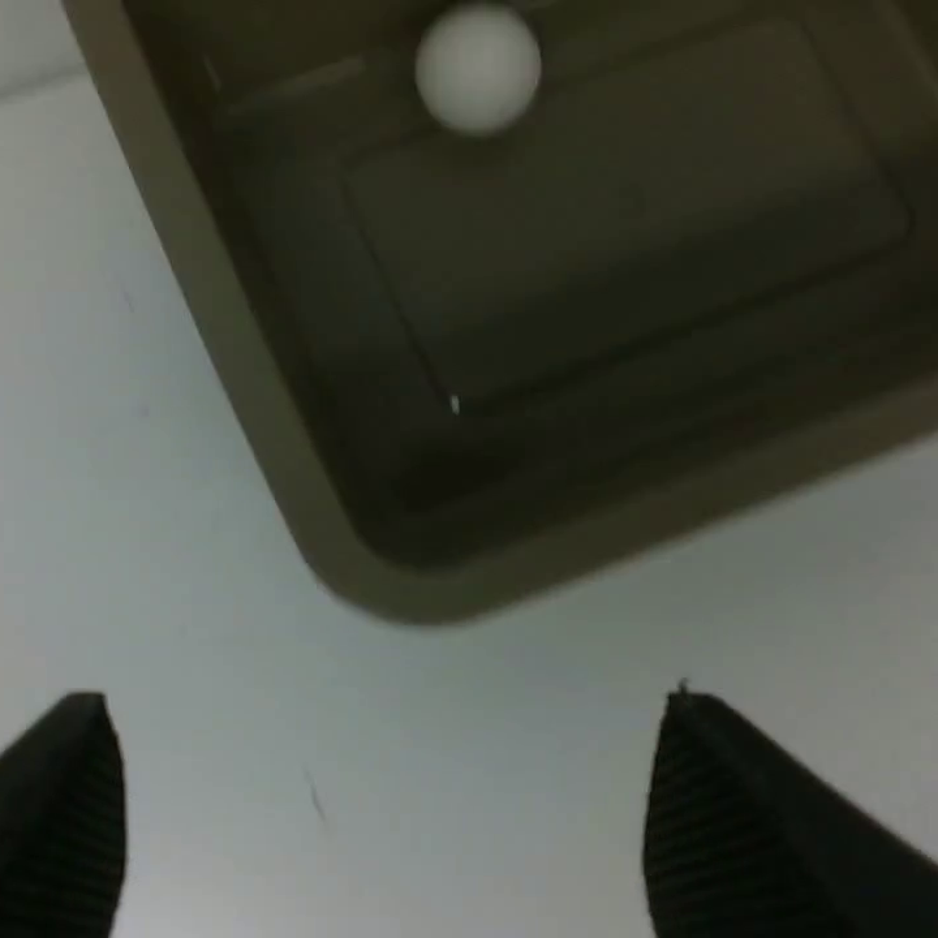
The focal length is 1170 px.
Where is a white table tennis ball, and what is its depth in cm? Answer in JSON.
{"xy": [477, 56], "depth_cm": 37.9}
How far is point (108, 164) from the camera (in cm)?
39.7
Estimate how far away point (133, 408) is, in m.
0.382
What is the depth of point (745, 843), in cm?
9.4
